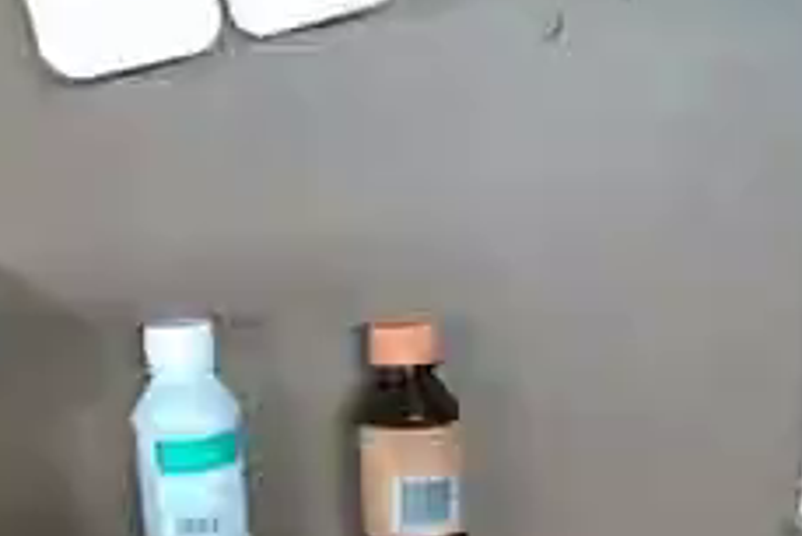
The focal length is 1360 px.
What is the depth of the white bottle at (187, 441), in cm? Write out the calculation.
Physical size: about 4.2 cm
Edge pixels: (139, 446), (240, 437)
Apparent size = sqrt((240 - 139)^2 + (446 - 437)^2) = 101 px
Distance = focal length * physical size / apparent size = 1360 * 4.2 / 101 = 56.6 cm
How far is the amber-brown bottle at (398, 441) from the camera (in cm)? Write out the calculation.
Physical size: about 4.2 cm
Edge pixels: (360, 444), (461, 437)
Apparent size = sqrt((461 - 360)^2 + (444 - 437)^2) = 101 px
Distance = focal length * physical size / apparent size = 1360 * 4.2 / 101 = 56.6 cm
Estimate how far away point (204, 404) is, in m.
0.555
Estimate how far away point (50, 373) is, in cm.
59.0
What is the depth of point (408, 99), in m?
0.564
